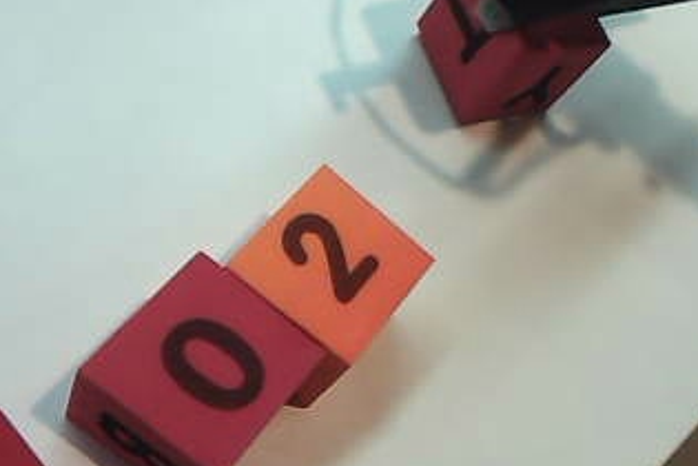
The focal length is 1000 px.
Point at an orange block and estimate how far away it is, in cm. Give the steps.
Position in the image: (329, 258)
Edge pixels: (257, 232), (373, 339)
Size in pixels = sqrt((373 - 257)**2 + (339 - 232)**2) = 158 px
Real size ~ 5.0 cm
Depth = focal length * real size / size in pixels = 1000 * 5.0 / 158 = 31.6 cm
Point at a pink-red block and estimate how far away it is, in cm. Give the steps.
Position in the image: (180, 391)
Edge pixels: (122, 456), (261, 298)
Size in pixels = sqrt((261 - 122)**2 + (456 - 298)**2) = 210 px
Real size ~ 6.4 cm
Depth = focal length * real size / size in pixels = 1000 * 6.4 / 210 = 30.5 cm
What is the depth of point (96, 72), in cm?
37.3
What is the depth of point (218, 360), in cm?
29.7
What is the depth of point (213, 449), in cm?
28.4
